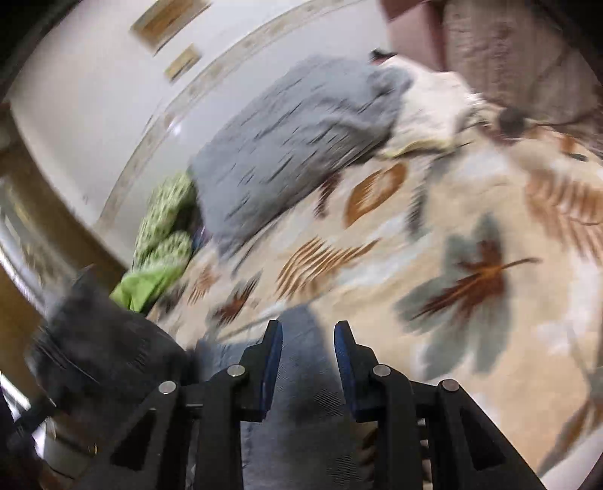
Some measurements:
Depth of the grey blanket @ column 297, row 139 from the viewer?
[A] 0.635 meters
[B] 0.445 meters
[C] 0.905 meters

[B] 0.445 meters

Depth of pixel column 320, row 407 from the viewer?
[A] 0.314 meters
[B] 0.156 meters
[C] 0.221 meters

[B] 0.156 meters

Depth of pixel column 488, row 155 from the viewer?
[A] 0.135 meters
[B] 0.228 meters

[B] 0.228 meters

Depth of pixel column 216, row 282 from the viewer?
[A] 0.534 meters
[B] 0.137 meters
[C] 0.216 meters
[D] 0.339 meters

[A] 0.534 meters

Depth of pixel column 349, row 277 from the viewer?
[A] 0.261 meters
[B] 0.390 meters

[A] 0.261 meters

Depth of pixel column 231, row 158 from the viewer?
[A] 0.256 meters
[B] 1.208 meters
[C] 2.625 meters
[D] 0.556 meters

[D] 0.556 meters

